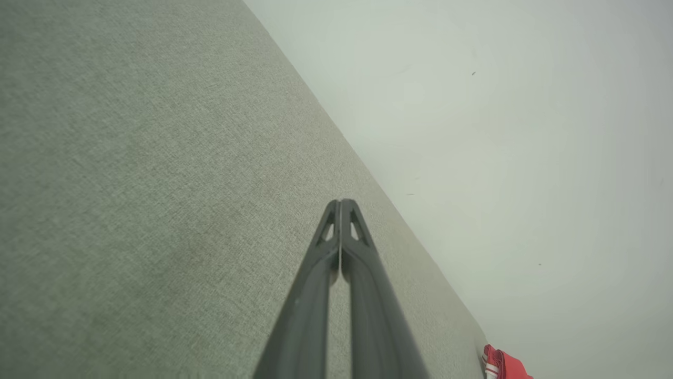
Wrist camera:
Check whether the pale wall near (500,158) lies at a greater depth than the red garment near (506,366). -> Yep
Is the surface at (216,19) or is the surface at (206,243) the farther one from the camera? -> The surface at (216,19)
Who's farther from the camera here, the surface at (246,218) or the surface at (540,298)? -> The surface at (540,298)
What is the distance between the surface at (248,336) and the pale wall near (500,158), measured point to point? -> About 62.3 centimetres
Of the two, the surface at (248,336) and the surface at (207,157), which is closest to the camera? -> The surface at (248,336)
Does the surface at (154,192) sit beyond the 11 centimetres mark from the camera? -> Yep
Straight-line distance, the surface at (207,157) to the red garment near (506,366)? -> About 59.0 centimetres
how far away is the surface at (540,298) from the surface at (154,192) -> About 100.8 centimetres
